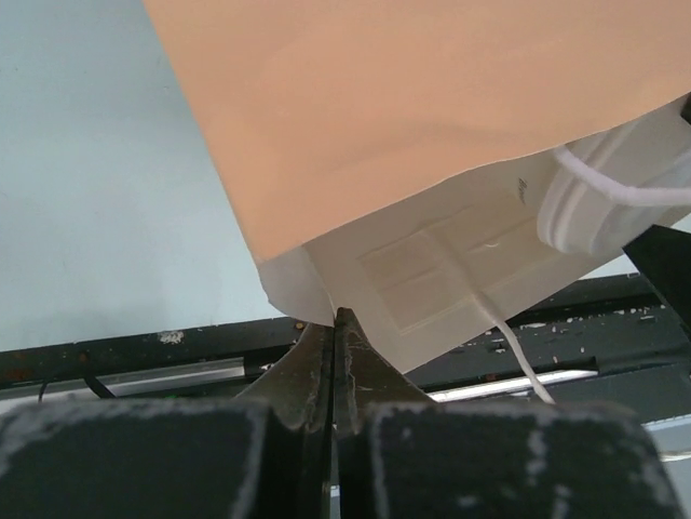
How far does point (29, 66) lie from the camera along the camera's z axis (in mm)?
297

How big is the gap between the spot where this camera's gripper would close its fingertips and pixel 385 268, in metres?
0.061

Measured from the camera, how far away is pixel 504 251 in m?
0.208

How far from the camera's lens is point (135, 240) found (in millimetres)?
331

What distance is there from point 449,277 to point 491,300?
0.82 inches

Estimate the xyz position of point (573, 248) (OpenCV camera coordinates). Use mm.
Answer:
(87, -4, 176)

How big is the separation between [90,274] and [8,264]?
5.3 centimetres

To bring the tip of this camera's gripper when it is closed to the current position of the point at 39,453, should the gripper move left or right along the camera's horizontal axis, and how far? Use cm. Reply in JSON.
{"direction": "left", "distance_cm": 1.8}

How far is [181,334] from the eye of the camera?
1.171 feet

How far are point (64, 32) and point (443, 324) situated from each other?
0.302 meters

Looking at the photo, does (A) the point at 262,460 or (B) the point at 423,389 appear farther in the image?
(B) the point at 423,389

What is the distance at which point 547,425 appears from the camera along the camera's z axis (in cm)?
3.3

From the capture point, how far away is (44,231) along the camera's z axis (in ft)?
1.039

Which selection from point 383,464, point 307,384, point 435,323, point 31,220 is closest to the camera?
point 383,464

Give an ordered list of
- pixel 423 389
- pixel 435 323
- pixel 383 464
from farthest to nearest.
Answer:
pixel 423 389 > pixel 435 323 > pixel 383 464

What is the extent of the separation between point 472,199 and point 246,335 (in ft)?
0.734

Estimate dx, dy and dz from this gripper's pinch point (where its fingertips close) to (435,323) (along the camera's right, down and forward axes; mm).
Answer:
(42, 9, 50)

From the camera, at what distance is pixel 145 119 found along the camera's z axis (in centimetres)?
31.7

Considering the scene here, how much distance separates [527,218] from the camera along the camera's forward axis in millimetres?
211

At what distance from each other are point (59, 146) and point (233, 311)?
16.5 centimetres

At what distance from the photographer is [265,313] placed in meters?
0.360

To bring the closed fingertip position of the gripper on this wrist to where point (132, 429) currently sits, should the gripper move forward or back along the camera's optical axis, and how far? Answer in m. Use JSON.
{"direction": "back", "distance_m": 0.117}

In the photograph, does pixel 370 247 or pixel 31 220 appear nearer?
pixel 370 247

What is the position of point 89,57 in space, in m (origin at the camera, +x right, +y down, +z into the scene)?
(-0.170, -0.133, 0.303)

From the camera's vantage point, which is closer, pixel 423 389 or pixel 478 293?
pixel 478 293

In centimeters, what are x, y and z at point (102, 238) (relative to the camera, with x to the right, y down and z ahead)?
(-17.3, -1.5, 32.6)

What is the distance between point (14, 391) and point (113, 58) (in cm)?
25.0
